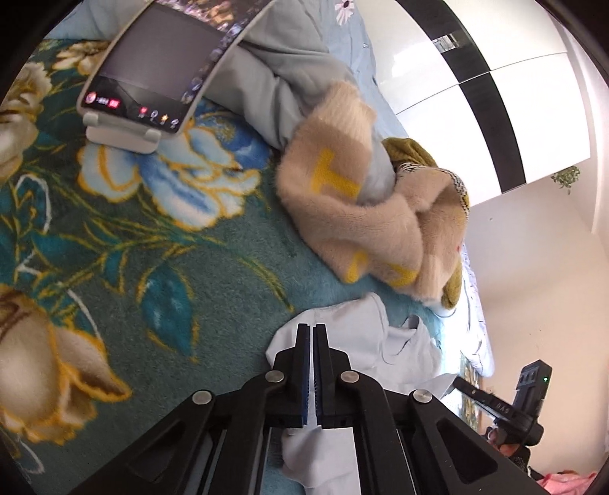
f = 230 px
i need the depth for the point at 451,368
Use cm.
It's about 50.2 cm away.

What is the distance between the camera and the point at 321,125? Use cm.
It's roughly 19.2 cm from the lens.

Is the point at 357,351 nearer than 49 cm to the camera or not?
Yep.

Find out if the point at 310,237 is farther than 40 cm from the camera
Nope.

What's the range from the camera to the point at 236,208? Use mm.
183 mm.

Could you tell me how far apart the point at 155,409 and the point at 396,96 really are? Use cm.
Best guess: 163.2 cm.

